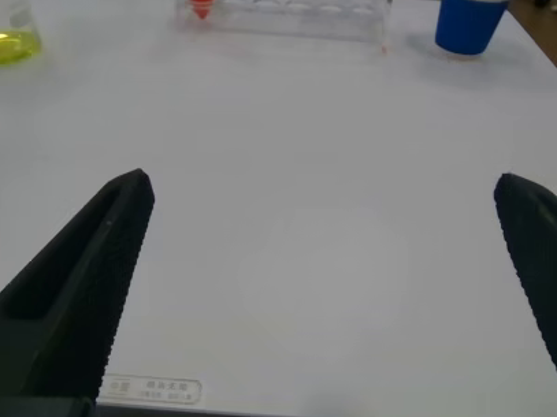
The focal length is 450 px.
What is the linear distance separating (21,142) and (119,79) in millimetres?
115

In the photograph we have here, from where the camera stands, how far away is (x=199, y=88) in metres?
0.423

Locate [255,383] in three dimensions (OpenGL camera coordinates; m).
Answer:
(-0.011, -0.088, -0.223)

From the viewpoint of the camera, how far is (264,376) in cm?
22.6

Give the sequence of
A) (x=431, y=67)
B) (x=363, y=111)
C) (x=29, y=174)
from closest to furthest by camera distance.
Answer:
(x=29, y=174) < (x=363, y=111) < (x=431, y=67)

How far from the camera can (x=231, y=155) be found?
35.2 cm

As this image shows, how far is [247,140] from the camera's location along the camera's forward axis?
1.206 feet

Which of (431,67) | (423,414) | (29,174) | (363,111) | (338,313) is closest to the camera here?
(423,414)

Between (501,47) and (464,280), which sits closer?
(464,280)

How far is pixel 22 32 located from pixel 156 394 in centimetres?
38.3

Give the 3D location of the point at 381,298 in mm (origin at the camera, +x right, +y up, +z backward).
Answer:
(61, -54, -262)

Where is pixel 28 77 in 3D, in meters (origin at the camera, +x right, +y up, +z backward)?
(-0.235, 0.124, -0.421)

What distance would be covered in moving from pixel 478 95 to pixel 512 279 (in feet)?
0.769

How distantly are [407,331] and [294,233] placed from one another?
94 millimetres

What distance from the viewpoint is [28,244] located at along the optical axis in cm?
28.0

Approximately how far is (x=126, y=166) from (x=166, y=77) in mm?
136

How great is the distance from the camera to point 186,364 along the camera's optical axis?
0.229m

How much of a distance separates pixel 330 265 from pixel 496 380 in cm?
11.0

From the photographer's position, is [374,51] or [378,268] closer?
[378,268]

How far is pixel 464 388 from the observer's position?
0.740 ft

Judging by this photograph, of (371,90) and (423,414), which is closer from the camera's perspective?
(423,414)

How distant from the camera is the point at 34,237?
284mm

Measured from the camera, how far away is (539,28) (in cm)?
243.0
